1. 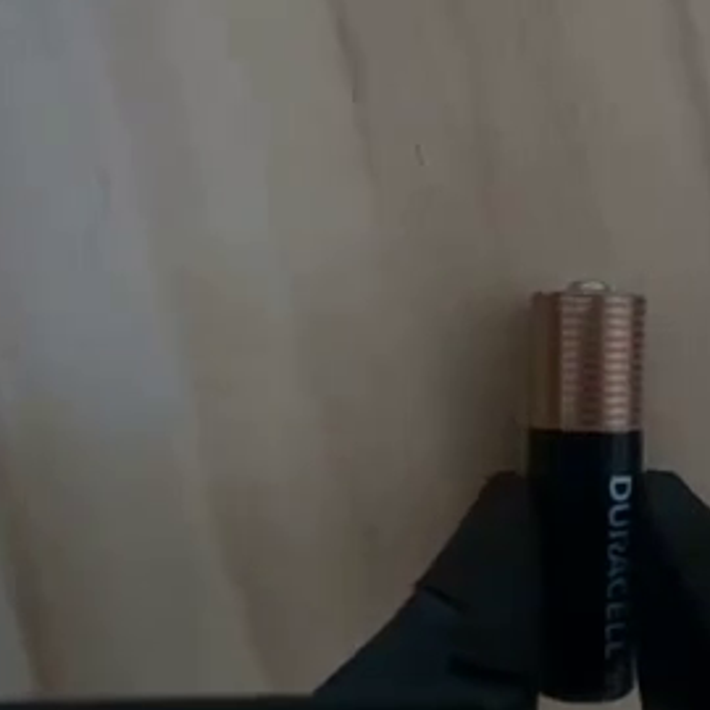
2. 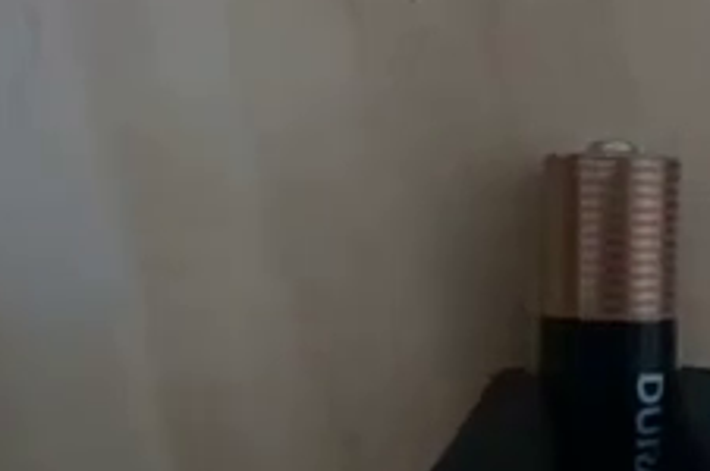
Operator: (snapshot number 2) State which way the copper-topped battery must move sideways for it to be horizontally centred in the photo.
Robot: Left.
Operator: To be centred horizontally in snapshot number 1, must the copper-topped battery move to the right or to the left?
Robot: Left.
